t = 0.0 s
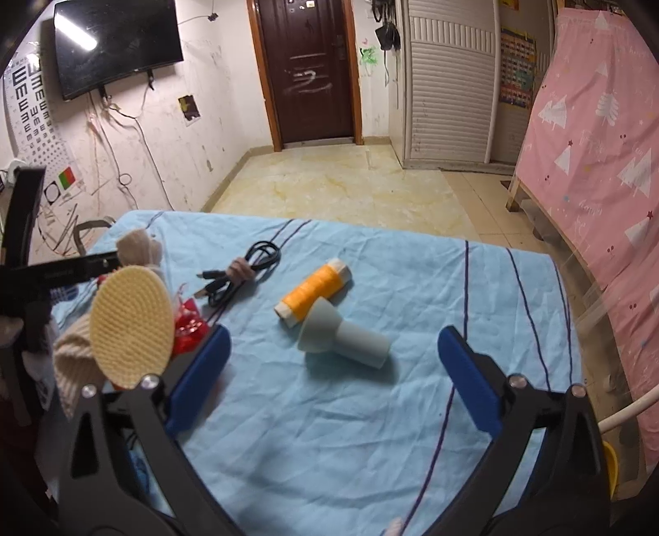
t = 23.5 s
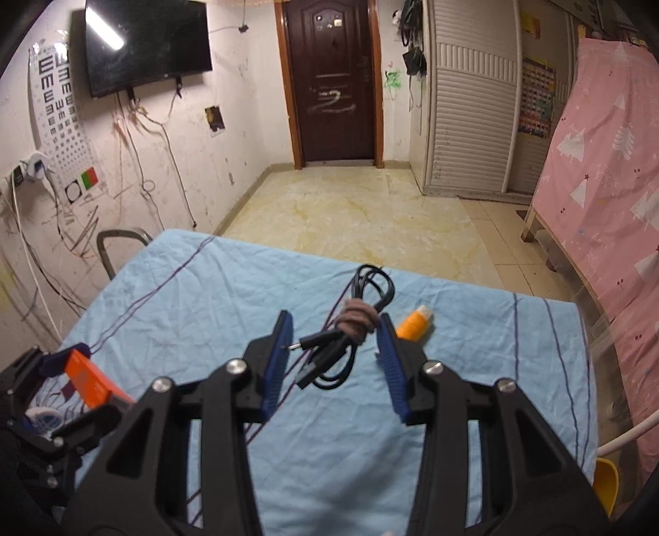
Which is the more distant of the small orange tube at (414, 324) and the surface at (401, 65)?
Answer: surface at (401, 65)
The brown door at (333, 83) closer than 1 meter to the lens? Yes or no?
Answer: No.
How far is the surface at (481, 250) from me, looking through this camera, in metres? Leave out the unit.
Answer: 1.37
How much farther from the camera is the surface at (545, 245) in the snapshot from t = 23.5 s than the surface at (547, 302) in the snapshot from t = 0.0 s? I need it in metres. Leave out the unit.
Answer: 1.07
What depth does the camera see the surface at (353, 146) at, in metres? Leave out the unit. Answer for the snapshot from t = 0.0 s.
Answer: 2.29
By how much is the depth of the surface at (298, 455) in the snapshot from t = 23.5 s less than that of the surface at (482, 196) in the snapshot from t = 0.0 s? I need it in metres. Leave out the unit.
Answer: 1.43
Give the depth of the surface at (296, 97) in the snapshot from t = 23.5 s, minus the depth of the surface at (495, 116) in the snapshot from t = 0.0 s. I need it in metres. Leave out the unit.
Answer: 0.60
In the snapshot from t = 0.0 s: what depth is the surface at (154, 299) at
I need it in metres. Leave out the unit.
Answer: 0.13
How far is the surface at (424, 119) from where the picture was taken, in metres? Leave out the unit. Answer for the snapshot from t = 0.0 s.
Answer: 1.58
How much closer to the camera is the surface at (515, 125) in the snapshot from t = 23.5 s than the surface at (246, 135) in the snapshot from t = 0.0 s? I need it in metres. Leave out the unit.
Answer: 0.90
